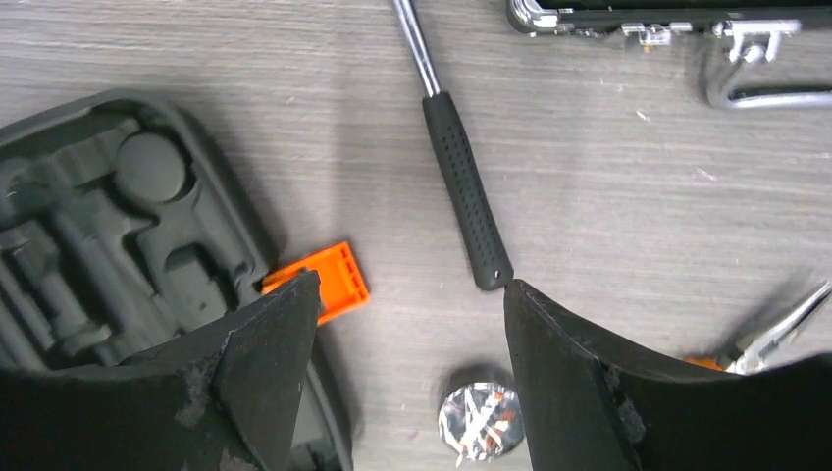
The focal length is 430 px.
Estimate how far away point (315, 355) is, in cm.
24.1
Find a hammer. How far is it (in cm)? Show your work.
Location: (466, 196)
Edge pixels: (433, 148), (467, 137)
Apparent span = sqrt((467 - 433)**2 + (148 - 137)**2) = 36 px
Physical span ~ 1.8 cm
Distance = focal length * physical span / apparent span = 430 * 1.8 / 36 = 21.5 cm
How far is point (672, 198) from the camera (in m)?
0.227
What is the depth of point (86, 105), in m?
0.199
